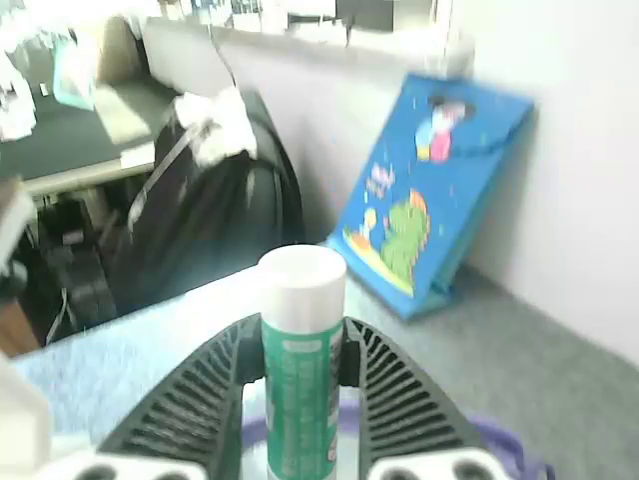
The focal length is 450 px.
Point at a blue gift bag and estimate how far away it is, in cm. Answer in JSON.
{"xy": [411, 215], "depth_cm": 55.2}
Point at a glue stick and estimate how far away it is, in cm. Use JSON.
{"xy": [301, 317], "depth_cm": 10.9}
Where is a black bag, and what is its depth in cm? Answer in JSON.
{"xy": [210, 220], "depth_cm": 79.3}
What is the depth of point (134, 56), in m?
1.879
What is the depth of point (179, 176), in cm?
81.2
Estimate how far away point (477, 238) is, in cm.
58.9
